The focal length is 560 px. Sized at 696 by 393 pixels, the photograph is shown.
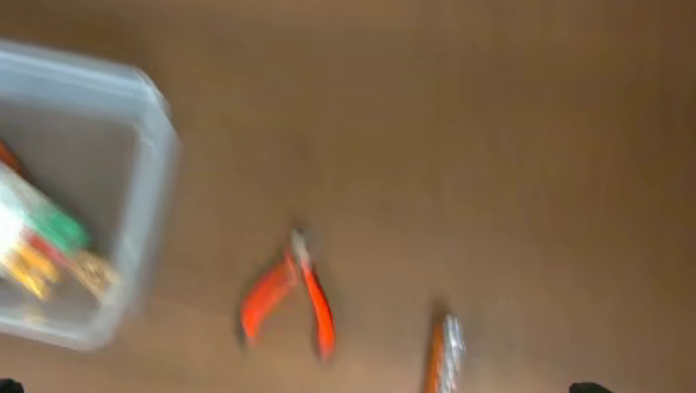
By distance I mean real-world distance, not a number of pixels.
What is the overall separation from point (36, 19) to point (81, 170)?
0.147 m

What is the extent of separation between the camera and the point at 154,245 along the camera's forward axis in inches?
17.92

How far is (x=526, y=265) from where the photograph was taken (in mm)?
477

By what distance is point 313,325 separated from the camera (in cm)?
45.6

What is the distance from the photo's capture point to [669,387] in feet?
1.550

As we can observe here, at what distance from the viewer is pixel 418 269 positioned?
47.0cm

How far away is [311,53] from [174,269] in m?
0.222

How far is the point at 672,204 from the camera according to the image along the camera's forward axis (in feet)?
1.624

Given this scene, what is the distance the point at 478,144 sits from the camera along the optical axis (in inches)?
19.28

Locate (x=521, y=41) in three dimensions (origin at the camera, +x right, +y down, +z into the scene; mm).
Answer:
(151, -136, 507)

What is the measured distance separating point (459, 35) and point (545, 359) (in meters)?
0.285

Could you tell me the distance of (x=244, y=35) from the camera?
0.489m

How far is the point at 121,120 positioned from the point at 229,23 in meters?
0.129

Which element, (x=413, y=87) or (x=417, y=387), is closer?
(x=417, y=387)

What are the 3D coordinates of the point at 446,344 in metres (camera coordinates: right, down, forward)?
(0.079, 0.121, 0.461)

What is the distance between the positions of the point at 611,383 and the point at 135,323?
0.393m

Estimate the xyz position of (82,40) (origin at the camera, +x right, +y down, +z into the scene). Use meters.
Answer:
(-0.239, -0.141, 0.476)

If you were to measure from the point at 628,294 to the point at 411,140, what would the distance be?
21.9 centimetres

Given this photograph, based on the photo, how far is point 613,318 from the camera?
477mm
